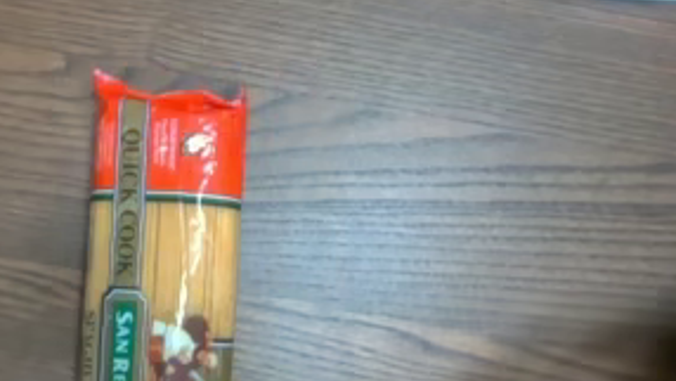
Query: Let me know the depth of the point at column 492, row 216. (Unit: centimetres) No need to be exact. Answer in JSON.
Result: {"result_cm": 47}
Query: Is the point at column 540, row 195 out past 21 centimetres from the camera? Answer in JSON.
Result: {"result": true}
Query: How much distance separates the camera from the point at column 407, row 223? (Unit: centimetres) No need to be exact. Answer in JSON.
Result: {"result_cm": 46}
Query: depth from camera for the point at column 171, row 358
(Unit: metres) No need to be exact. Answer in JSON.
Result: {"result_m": 0.39}
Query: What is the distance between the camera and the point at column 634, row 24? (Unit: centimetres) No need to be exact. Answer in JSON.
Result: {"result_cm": 50}
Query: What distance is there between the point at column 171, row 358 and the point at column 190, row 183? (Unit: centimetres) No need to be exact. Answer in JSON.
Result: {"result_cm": 9}
